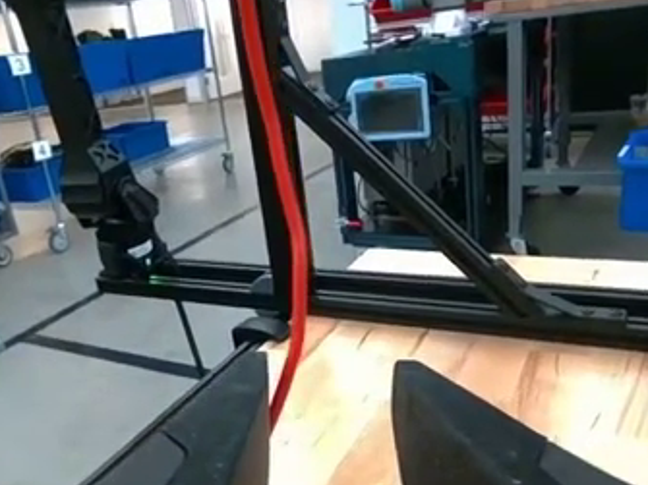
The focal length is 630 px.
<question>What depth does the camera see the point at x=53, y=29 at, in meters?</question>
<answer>0.618 m.</answer>
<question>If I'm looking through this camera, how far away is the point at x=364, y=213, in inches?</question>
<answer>105.7 in.</answer>
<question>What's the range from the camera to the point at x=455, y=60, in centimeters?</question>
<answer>224.4 cm.</answer>
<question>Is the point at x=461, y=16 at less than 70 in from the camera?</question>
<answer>No.</answer>
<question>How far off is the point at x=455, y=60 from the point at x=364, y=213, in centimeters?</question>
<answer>72.9 cm.</answer>
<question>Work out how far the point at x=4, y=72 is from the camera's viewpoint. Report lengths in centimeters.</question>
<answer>322.1 cm.</answer>
